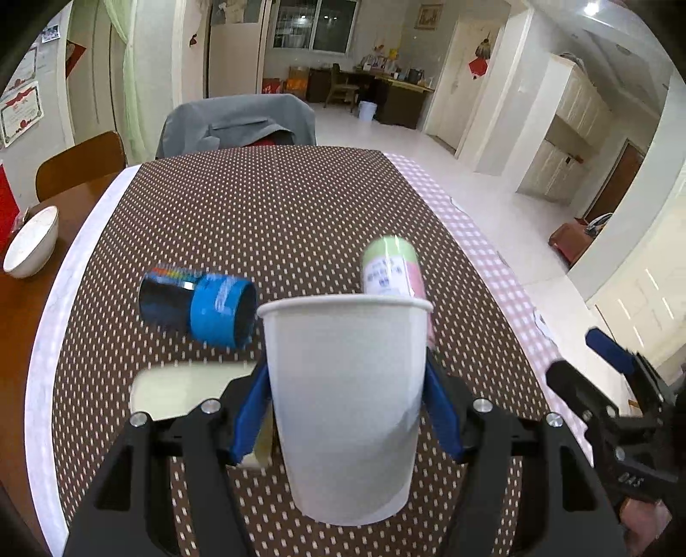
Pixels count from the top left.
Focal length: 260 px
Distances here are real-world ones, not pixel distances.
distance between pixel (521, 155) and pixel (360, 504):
365.3 centimeters.
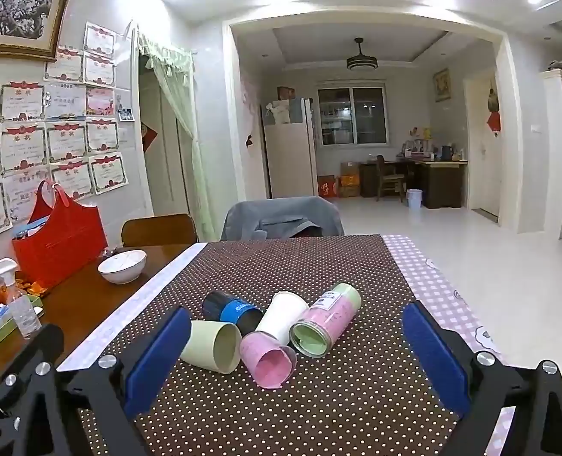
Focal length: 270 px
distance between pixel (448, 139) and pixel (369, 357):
458.5 centimeters.
